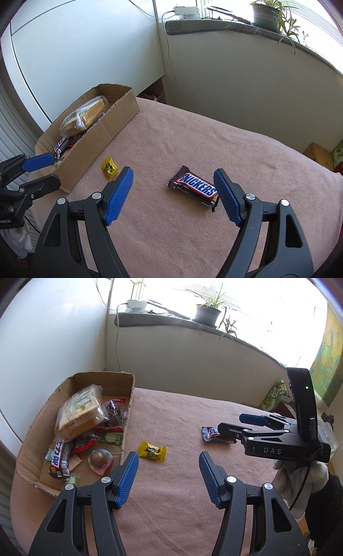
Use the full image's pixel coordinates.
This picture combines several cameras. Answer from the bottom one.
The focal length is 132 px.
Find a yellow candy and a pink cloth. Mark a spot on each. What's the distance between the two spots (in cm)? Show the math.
Yellow candy: at (152, 450), depth: about 21.8 cm
Pink cloth: at (182, 415), depth: about 30.5 cm
Gap across the image: about 8.6 cm
Depth gap = 30.5 - 21.8 = 8.7 cm
Straight-line distance = sqrt(gap across the image^2 + depth gap^2) = sqrt(8.6^2 + 8.7^2) = 12.2 cm
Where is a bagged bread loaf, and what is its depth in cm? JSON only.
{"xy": [81, 413], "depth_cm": 16.5}
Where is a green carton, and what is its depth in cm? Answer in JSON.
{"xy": [275, 394], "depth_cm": 75.8}
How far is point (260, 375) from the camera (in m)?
0.723
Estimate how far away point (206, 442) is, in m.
0.264
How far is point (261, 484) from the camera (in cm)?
20.4
